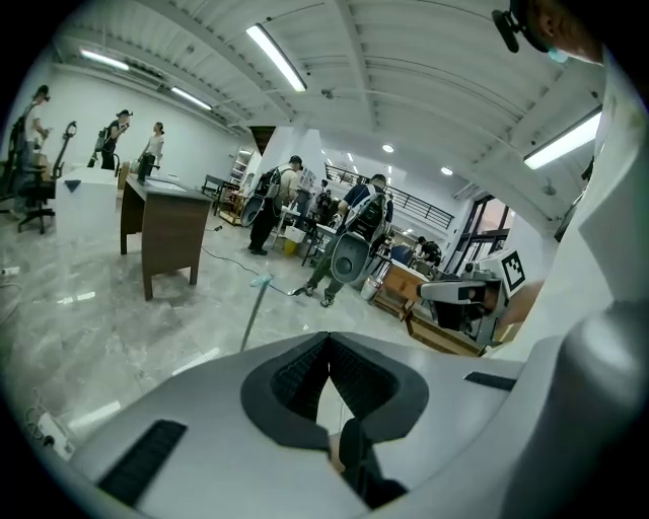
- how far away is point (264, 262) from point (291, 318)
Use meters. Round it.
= 1.1
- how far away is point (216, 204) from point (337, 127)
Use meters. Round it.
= 3.1
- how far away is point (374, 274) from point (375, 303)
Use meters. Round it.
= 0.7
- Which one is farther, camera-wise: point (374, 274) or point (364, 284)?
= point (374, 274)
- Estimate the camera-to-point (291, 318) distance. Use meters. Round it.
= 1.3
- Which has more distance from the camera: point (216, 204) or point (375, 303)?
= point (216, 204)
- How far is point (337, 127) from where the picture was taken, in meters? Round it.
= 2.4
